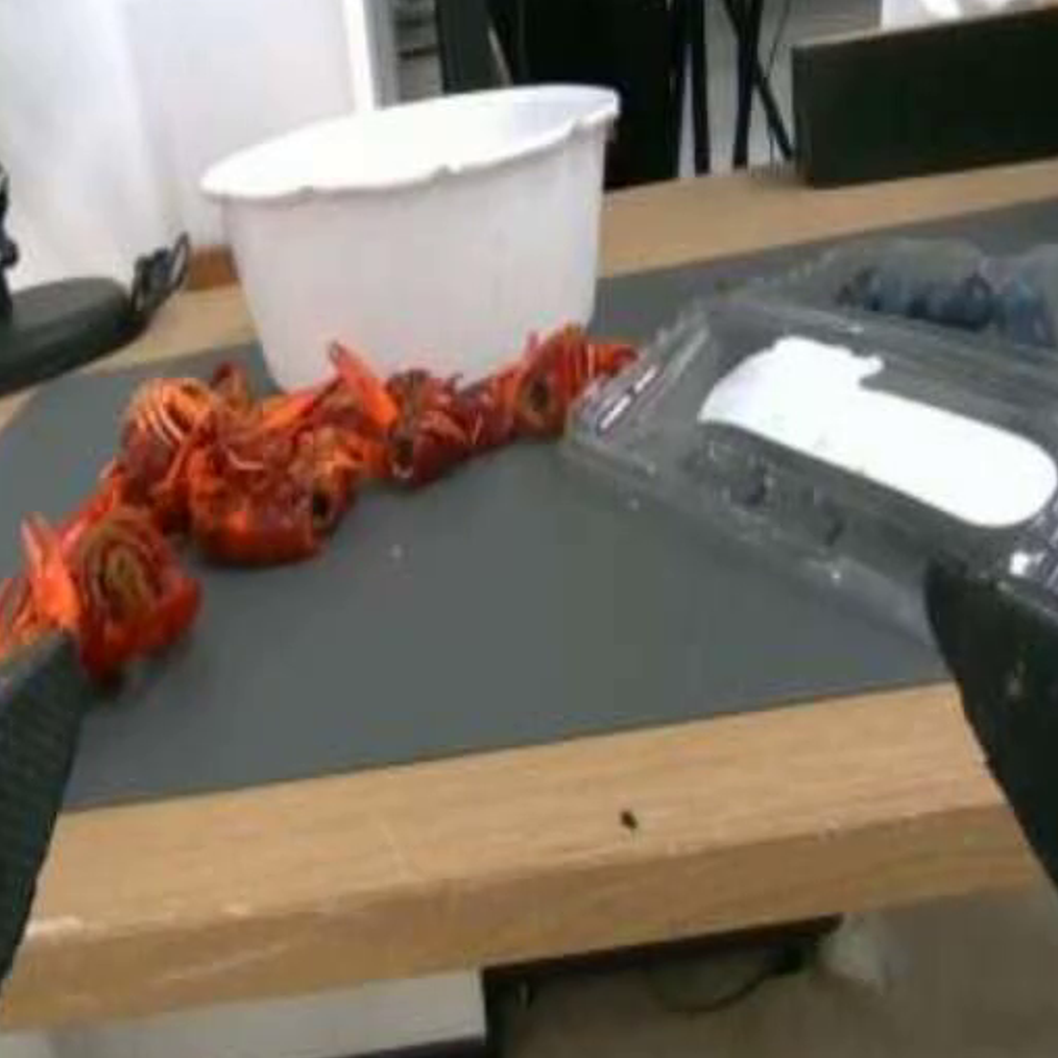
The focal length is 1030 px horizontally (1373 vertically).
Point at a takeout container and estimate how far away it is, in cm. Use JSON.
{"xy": [424, 232], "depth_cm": 46.5}
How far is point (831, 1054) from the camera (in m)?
1.144
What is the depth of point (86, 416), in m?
0.599
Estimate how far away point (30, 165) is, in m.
0.840
